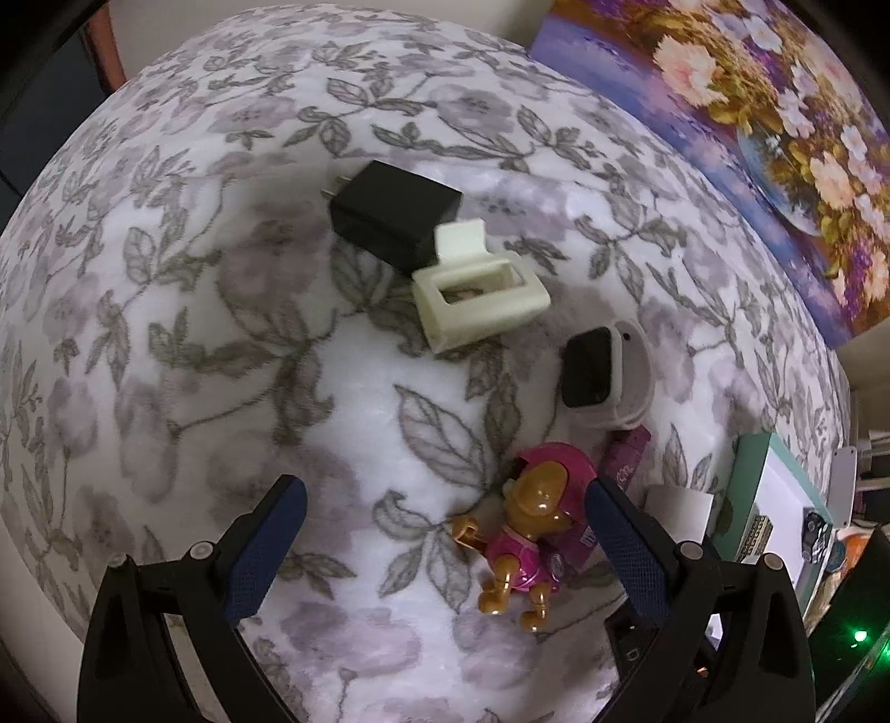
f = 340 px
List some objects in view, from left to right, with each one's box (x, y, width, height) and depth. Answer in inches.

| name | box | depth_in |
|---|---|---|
| black box | [329, 161, 133, 114] | 5.3 |
| cream plastic part | [412, 219, 138, 134] | 5.9 |
| white and black device | [560, 319, 95, 110] | 5.3 |
| purple tube | [598, 425, 53, 66] | 6.0 |
| white cylinder | [644, 485, 70, 58] | 5.4 |

